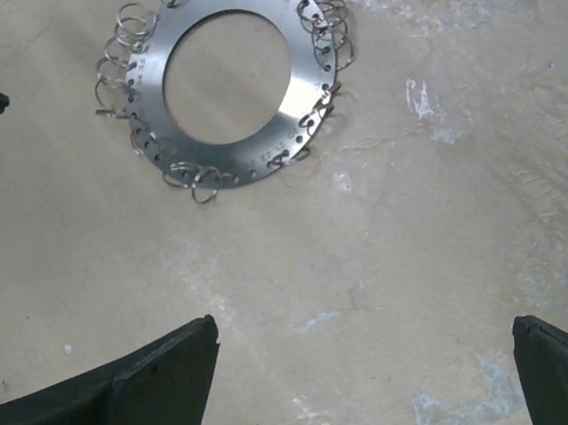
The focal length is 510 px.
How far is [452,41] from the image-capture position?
27.7 centimetres

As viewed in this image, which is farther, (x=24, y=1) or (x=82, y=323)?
(x=24, y=1)

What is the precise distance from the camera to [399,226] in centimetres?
27.2

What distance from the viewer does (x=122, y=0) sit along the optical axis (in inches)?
14.41

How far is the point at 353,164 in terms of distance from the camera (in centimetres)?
28.7

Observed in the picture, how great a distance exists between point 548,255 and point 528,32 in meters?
0.123

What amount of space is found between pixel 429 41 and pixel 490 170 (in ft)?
0.273

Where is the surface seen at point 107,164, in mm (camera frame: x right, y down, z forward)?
(-110, -30, 349)

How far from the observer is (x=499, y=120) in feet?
0.854

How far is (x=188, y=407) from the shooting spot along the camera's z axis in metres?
0.128

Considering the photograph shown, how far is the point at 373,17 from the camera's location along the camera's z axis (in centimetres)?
29.7

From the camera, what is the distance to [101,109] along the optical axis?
0.358 metres

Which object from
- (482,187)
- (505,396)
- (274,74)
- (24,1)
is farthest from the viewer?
(24,1)

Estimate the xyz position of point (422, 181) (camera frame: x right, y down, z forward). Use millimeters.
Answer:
(76, -17, 271)

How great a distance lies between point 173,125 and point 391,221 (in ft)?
0.498

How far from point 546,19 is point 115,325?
0.306 m

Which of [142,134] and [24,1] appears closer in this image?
[142,134]

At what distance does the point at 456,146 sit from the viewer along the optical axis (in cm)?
26.7

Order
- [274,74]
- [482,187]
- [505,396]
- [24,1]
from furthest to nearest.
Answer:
[24,1]
[274,74]
[482,187]
[505,396]

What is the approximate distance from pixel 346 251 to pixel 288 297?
0.042 metres

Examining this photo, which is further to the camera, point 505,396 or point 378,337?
point 378,337

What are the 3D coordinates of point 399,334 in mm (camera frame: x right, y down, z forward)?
(61, 64, 263)

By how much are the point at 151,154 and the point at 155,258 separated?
6.6 centimetres
